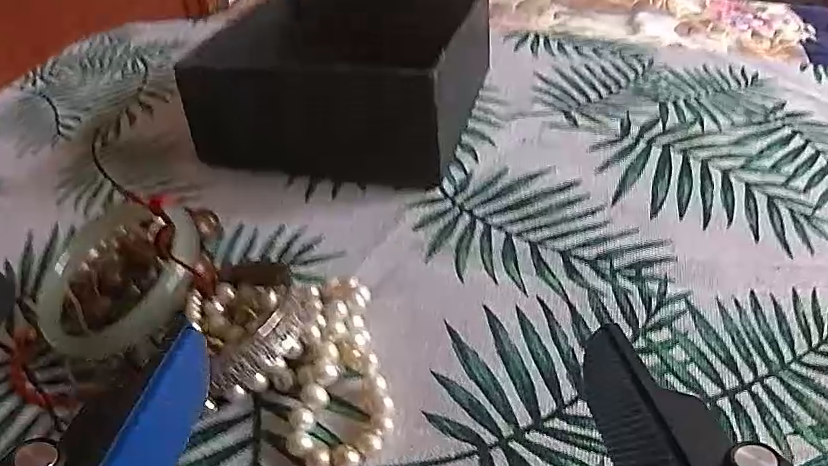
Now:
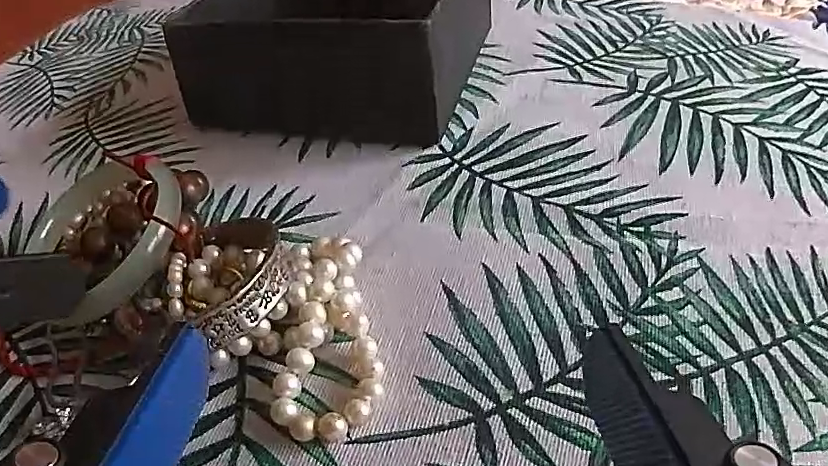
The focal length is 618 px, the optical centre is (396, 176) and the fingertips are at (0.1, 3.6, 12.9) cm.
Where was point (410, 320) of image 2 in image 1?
[417, 358]
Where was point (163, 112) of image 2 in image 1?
[170, 147]
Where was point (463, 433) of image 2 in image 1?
[468, 464]
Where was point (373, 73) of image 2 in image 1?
[376, 117]
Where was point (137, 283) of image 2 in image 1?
[156, 322]
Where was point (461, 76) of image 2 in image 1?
[461, 120]
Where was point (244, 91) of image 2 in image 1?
[251, 131]
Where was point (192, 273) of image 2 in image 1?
[208, 311]
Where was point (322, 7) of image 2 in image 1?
[327, 53]
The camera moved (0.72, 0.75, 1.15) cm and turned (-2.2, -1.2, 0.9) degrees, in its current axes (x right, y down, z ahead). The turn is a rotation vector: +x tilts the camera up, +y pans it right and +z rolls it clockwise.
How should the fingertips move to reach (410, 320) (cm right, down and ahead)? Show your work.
Same point in image 1: (417, 358)
Lens distortion: small
Without the rotation = (417, 358) rotated by (2.2, 1.2, -0.9) degrees = (432, 332)
Shift in x = 432 - 410 = 22 px
Pixels from centre = 432 - 396 = 36 px
Depth = (focal length * move right - pixels from centre * move ahead) / shift = (618 * 0.72 - 36 * 1.15) / 22 = (444.96 - 41.4) / 22 = 403.56 / 22 = 18.3 cm
Right of the camera = (x - centre x) * depth / focal length = (410 - 396) * 18.3 / 618 = 0.4 cm
Down from the camera = (y - centre y) * depth / focal length = (320 - 176) * 18.3 / 618 = 4.3 cm
Offset = (right, down, depth) - fingertips = (0.4, 4.3, 18.3) - (0.1, 3.6, 12.9) = (0.3, 0.7, 5.4) cm
Between the fingers? no
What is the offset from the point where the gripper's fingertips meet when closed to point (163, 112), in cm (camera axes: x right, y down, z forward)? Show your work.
Same point in image 1: (170, 147)
Lens distortion: too large to triangulate
Depth by eye ≈ 31.2 cm
Right of the camera ≈ -12.4 cm
Down from the camera ≈ -3.4 cm
Offset = (right, down, depth) - fingertips = (-12.4, -3.4, 31.2) - (0.1, 3.6, 12.9) = (-12.5, -7.0, 18.3) cm
Between the fingers? no
